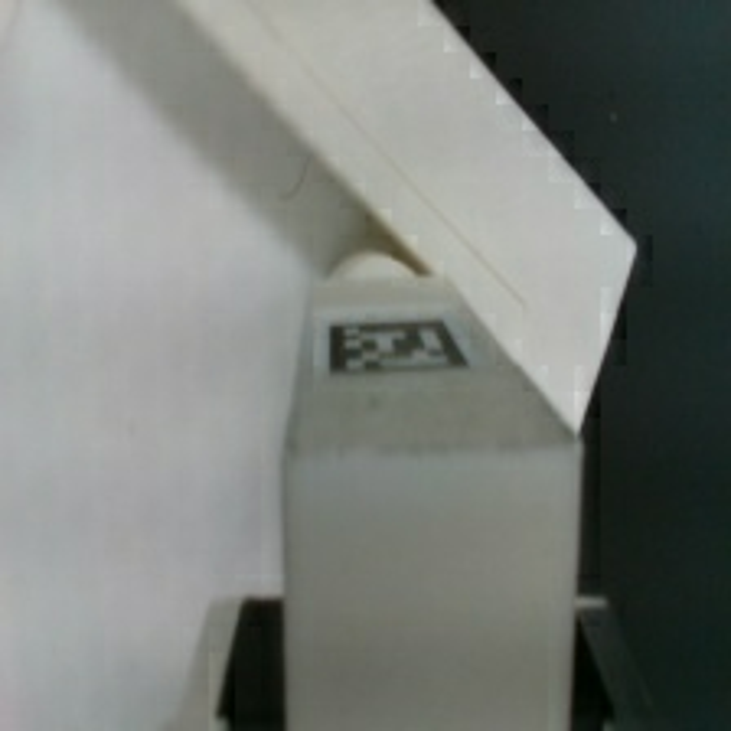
<question>Determine whether the spot at (x=288, y=239) is positioned at a distance of less than 4 inches from the camera.</question>
<answer>No</answer>
<question>Estimate the real-world distance between the spot at (x=288, y=239) and the spot at (x=174, y=158). Tell me briefly.</question>
<answer>Approximately 1.2 inches.</answer>
<question>Check: the spot at (x=128, y=569) nearer than 7.9 inches to camera?</question>
<answer>Yes</answer>
<question>am i right that the spot at (x=487, y=321) is further from camera than the spot at (x=99, y=690)</question>
<answer>No</answer>
